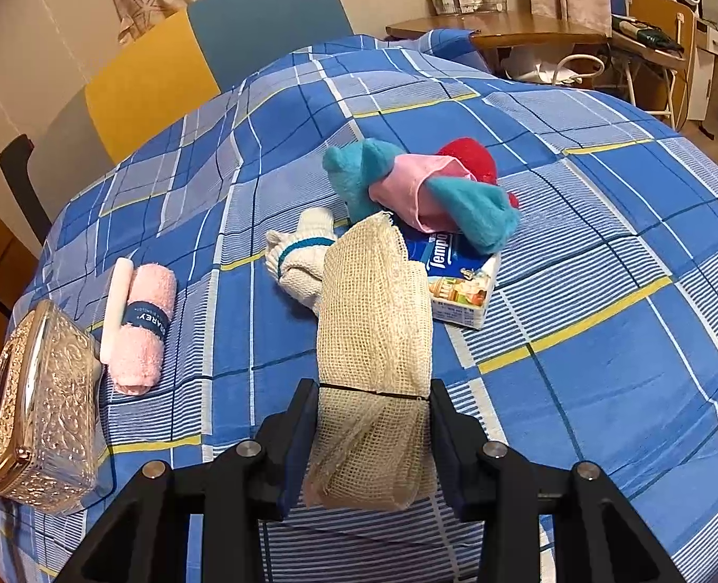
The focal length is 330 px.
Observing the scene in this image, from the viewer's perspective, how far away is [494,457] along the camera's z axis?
6.8 centimetres

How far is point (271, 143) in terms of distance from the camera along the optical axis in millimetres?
414

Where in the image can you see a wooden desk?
[508, 30]

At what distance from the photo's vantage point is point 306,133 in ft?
1.244

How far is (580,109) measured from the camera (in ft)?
0.976

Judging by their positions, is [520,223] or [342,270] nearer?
[342,270]

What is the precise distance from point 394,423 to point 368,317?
37mm

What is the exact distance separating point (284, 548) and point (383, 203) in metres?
0.226

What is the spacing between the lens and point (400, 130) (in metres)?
0.326

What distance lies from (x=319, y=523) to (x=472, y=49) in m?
0.820

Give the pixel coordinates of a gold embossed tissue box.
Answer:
(43, 400)

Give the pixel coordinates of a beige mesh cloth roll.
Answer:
(375,333)

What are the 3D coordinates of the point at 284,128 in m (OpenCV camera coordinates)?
(-0.103, -0.225, 0.401)

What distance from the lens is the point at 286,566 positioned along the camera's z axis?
12.5cm

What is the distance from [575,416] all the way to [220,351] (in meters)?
0.242

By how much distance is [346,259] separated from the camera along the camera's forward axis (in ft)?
0.390

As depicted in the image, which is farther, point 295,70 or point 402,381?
point 295,70

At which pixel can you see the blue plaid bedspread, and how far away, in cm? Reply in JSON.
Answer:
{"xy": [614, 269], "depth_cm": 17.3}

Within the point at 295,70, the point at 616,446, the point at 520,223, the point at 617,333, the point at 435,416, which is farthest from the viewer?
the point at 295,70

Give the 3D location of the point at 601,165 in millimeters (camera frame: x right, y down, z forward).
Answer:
(234, -125, 233)

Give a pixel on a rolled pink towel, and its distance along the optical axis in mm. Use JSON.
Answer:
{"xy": [144, 324], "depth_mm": 232}

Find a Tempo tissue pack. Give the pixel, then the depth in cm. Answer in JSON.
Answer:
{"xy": [462, 275], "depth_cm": 17.9}

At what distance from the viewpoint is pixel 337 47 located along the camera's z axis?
24.77 inches
